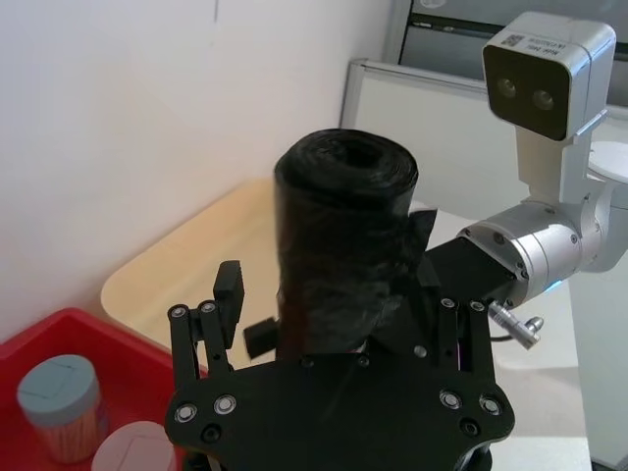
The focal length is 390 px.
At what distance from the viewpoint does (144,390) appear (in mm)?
368

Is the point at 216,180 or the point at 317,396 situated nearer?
the point at 317,396

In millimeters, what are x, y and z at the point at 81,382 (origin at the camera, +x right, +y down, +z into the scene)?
(-177, 112, 293)

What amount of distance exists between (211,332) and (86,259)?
313 mm

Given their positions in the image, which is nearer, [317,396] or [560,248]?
[317,396]

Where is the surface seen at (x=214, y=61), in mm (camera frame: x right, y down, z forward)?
(-118, -209, 460)

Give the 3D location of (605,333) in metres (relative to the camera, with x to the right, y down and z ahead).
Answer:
(0.683, 0.226, 0.891)

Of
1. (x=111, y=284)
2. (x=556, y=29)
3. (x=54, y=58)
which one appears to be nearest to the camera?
(x=556, y=29)

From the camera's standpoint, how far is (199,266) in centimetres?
55.3

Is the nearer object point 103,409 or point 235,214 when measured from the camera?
point 103,409

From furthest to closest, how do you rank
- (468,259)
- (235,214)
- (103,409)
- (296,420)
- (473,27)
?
1. (473,27)
2. (235,214)
3. (103,409)
4. (468,259)
5. (296,420)

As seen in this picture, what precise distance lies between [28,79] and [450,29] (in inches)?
37.75

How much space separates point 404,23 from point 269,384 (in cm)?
108.4

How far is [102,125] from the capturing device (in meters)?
0.353

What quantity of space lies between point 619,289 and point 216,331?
3.263 ft

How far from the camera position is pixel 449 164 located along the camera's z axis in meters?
0.865

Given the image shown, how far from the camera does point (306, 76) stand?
0.687 m

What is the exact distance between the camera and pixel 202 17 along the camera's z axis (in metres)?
0.416

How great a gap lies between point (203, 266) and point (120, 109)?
10.05 inches

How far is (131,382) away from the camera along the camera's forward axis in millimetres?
369

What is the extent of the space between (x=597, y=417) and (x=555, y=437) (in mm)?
800

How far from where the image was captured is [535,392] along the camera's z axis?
459 mm

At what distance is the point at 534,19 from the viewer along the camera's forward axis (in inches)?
6.45
